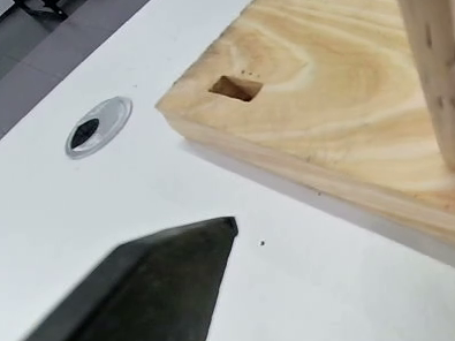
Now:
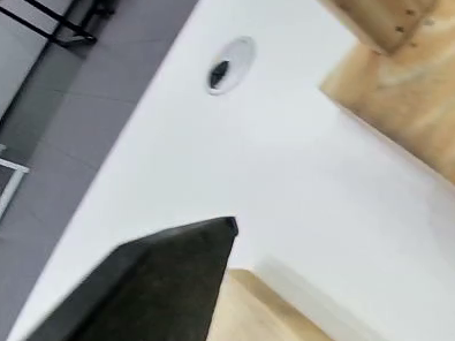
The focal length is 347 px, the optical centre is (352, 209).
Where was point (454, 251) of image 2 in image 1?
out of view
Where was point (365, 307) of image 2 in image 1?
out of view
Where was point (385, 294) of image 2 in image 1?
out of view
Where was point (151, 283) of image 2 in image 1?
on the gripper
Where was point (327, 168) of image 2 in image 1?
hidden
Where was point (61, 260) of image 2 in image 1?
out of view
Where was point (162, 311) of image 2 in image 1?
on the gripper
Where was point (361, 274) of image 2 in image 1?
out of view
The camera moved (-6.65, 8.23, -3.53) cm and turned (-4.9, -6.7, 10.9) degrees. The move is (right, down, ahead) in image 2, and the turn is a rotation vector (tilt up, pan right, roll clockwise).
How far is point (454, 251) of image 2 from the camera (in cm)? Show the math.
Same point in image 1: out of view, so can't triangulate
Depth by eye ≈ 16.7 cm
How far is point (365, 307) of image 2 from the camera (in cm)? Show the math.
Same point in image 1: out of view, so can't triangulate
Depth by eye ≈ 18.3 cm
